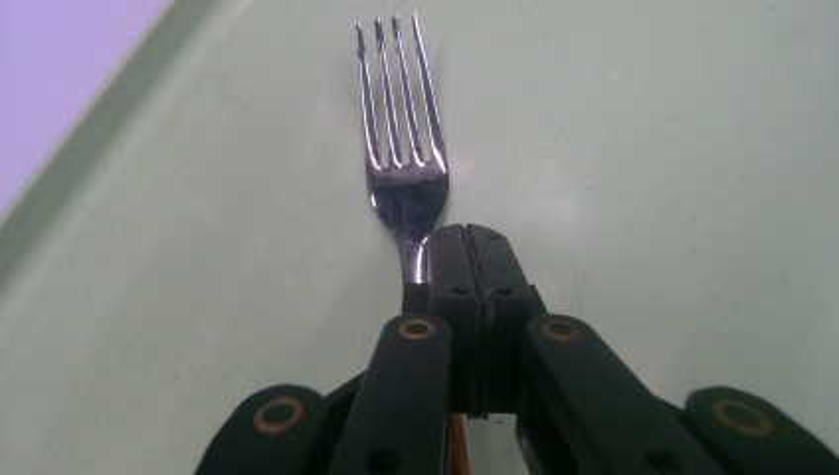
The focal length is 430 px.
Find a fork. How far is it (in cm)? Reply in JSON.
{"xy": [406, 177], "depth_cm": 12.8}
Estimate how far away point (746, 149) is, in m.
0.124
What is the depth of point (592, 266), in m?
0.118
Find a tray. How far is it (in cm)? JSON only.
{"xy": [198, 264], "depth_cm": 12.8}
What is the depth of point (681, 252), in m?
0.117
